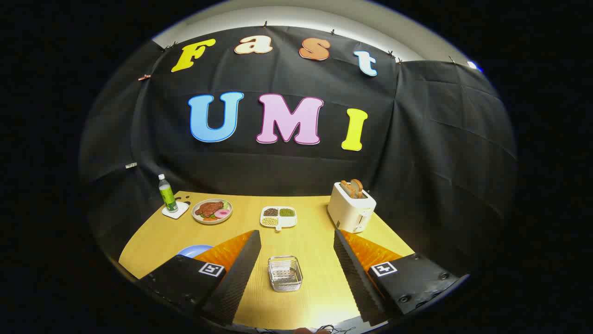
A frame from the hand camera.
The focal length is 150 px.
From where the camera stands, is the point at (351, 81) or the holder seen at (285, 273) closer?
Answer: the holder seen at (285, 273)
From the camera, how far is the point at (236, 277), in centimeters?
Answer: 6.6 centimeters
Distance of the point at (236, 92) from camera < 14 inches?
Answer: no
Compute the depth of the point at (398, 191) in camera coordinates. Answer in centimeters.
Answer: 84.9 centimeters
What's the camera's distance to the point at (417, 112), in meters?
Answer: 0.678 meters
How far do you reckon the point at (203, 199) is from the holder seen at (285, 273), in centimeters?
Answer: 64.4 centimeters
